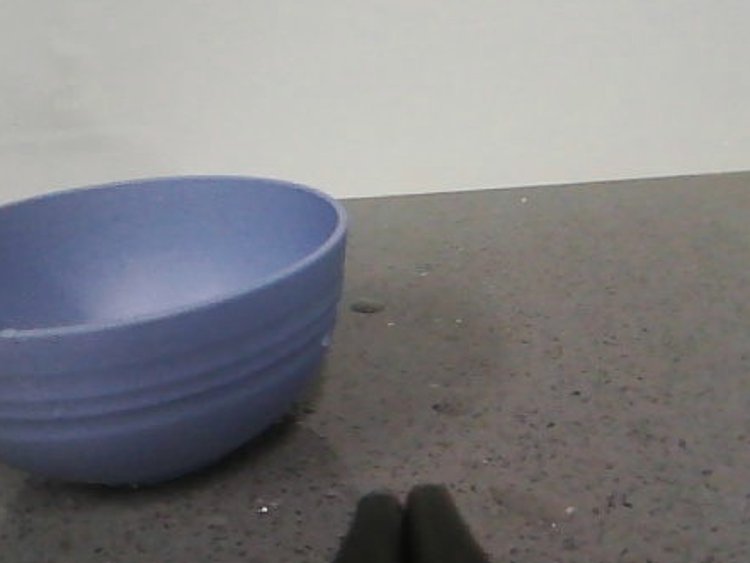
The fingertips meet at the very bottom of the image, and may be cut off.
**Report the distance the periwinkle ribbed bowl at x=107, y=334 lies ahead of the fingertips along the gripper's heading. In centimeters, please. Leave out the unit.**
9.4

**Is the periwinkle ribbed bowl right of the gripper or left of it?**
left

